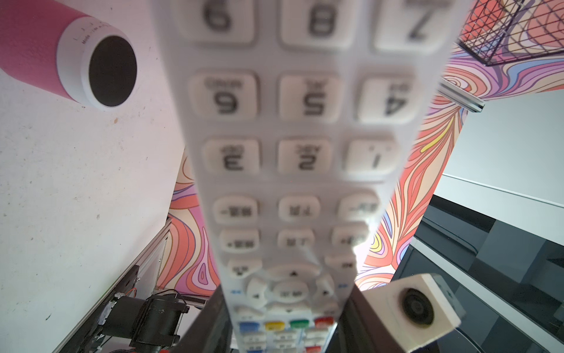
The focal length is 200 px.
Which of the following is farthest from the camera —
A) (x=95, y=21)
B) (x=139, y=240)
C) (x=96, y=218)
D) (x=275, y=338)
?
(x=139, y=240)

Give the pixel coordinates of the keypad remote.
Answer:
(290, 152)

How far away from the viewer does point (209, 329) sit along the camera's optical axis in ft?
0.214

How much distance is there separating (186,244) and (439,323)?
0.790 m

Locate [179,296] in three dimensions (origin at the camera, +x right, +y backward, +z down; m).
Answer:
(-0.047, -0.089, 0.052)

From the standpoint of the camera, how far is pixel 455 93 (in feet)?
2.323

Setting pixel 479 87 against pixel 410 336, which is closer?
pixel 410 336

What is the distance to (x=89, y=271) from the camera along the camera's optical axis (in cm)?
30.7

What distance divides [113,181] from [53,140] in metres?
0.121

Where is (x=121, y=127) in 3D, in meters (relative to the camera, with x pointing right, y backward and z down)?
(-0.229, -0.278, -0.061)

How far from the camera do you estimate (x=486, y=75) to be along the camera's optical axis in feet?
1.955

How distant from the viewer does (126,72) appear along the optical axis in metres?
0.172

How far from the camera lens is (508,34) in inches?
17.17

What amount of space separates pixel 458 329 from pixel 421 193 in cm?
187.2

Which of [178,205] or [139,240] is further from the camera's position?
[178,205]

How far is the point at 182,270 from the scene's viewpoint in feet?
2.418

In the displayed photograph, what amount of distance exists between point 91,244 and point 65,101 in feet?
0.678

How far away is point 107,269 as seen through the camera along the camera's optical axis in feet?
1.188
